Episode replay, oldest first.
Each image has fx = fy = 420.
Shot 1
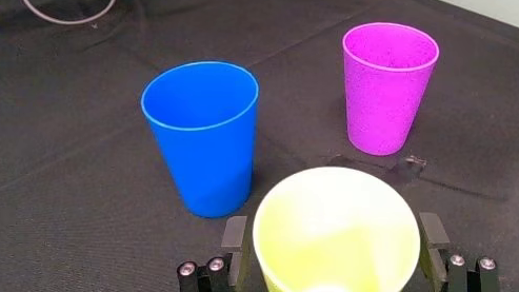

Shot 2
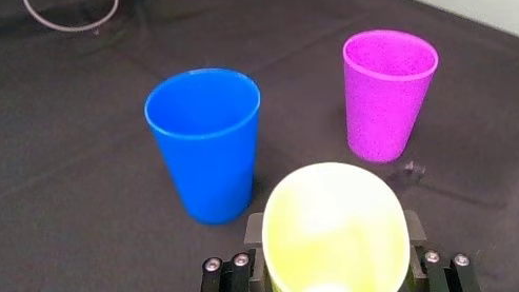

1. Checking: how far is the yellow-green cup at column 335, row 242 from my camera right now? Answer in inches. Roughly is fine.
About 7 inches.
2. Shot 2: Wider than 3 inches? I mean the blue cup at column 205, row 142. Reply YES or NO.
NO.
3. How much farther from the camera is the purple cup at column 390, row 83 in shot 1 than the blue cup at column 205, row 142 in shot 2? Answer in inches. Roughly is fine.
2 inches.
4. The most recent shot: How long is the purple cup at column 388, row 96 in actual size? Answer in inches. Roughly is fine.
About 4 inches.
